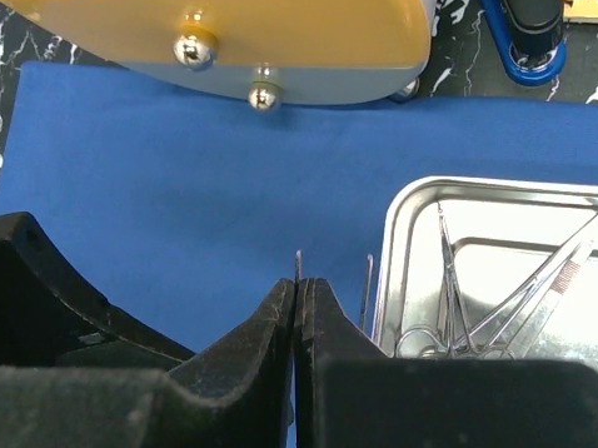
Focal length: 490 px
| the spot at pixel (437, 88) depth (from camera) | 13.3 in |
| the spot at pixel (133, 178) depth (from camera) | 17.0 in |
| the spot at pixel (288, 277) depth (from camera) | 14.6 in |
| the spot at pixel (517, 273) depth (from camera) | 11.9 in |
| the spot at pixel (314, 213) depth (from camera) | 14.2 in |
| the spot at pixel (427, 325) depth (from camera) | 12.6 in |
